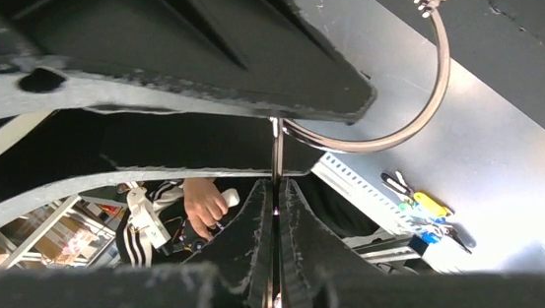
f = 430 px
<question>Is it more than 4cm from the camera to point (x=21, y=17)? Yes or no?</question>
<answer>yes</answer>
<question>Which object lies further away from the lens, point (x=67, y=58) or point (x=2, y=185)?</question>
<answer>My answer is point (x=2, y=185).</answer>
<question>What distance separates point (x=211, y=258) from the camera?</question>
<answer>It's roughly 7.7cm from the lens.</answer>
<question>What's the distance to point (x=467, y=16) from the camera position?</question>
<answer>The camera is 31.5cm from point (x=467, y=16).</answer>
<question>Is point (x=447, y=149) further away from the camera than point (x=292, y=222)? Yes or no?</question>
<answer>yes</answer>
